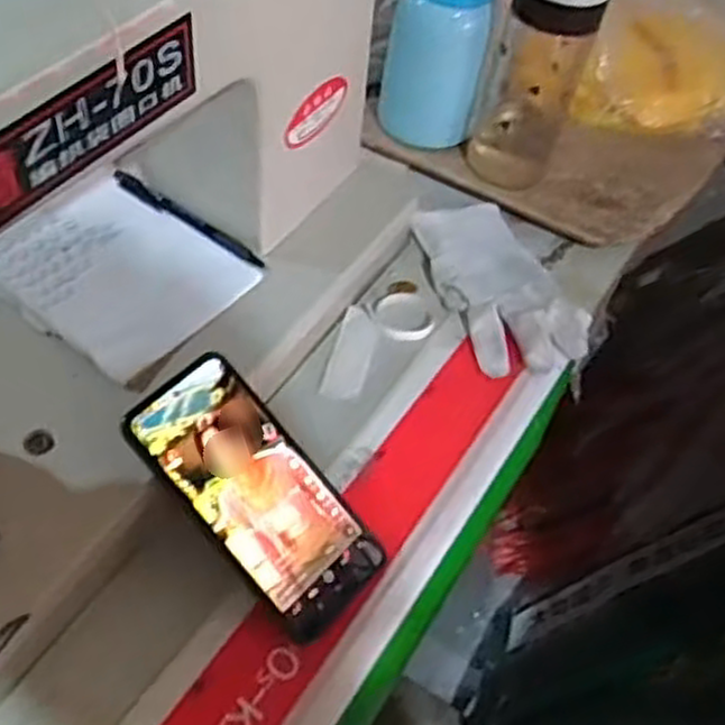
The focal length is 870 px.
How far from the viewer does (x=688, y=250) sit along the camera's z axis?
1130 millimetres

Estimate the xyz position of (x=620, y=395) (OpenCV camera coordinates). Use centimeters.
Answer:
(32.2, 4.1, 112.7)

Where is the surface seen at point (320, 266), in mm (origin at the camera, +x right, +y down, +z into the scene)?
(-30, -66, 597)

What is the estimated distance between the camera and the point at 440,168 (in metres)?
0.747

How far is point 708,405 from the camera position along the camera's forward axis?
1043mm

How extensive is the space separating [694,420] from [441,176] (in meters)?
0.506

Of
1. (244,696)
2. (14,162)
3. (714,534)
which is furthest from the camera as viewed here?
(714,534)

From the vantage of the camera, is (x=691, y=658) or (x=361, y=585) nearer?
(x=361, y=585)

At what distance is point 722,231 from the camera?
3.567ft

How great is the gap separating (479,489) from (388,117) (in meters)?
0.347

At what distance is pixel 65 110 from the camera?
369 millimetres

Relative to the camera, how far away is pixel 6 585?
44.4cm

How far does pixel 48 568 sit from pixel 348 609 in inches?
6.68

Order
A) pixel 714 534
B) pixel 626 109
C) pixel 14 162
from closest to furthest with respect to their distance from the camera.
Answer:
1. pixel 14 162
2. pixel 626 109
3. pixel 714 534

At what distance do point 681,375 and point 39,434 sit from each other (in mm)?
796

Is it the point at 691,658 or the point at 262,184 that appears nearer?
the point at 262,184

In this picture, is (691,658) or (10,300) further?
(691,658)

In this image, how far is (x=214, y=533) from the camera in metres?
0.483

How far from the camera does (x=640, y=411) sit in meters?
1.115

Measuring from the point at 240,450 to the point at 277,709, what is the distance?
0.143 metres

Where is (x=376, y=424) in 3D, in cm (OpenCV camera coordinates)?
(0.9, 4.2, 58.9)

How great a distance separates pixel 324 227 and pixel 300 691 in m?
0.308

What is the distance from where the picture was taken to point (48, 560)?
0.458 metres
